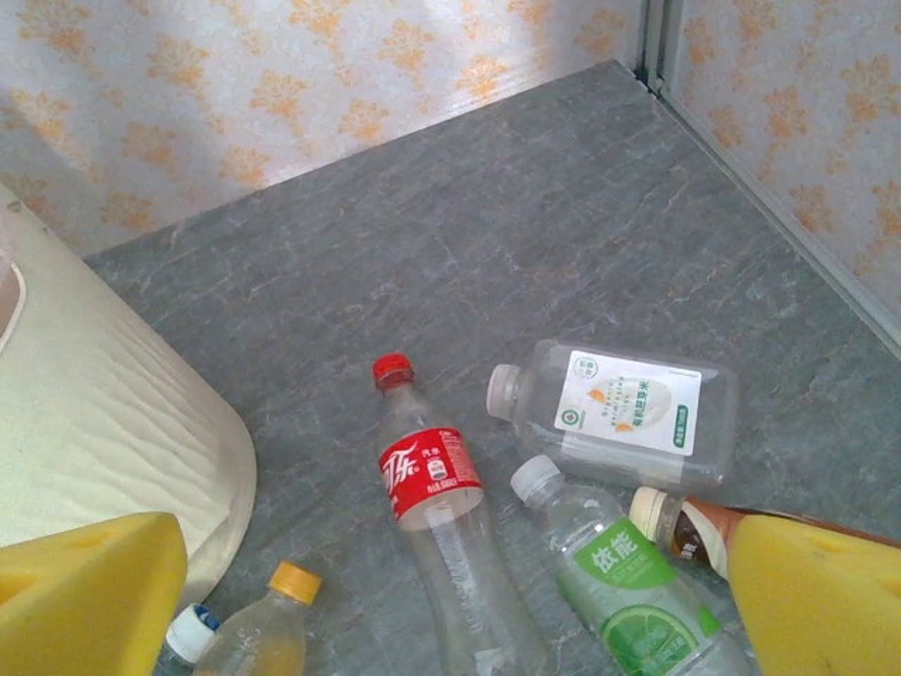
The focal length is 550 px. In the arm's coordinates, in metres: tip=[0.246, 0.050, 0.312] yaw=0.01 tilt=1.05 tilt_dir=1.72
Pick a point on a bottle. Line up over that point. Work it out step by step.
Bottle: pixel (489, 637)
Going straight down, the gripper lands at: (569, 649)
Offset right in the image ~ -0.042 m
Offset up in the image ~ 0.004 m
Image right, in the arm's axes = (cos(yaw), sin(yaw)) = (cos(0.01), sin(0.01)) = (1.000, 0.010)
Image up, in the arm's axes = (-sin(yaw), cos(yaw)) = (-0.010, 1.000)
Move = offset right * image right + offset up * image up = -0.042 * (1.000, 0.010) + 0.004 * (-0.010, 1.000) = (-0.042, 0.004) m
New position = tip + move = (0.246, 0.050) + (-0.042, 0.004) = (0.204, 0.054) m
Distance to move = sqrt((-0.042)**2 + 0.004**2) = 0.042 m
Lined up before moving (within 0.02 m)? 0.042 >= 0.02, so no
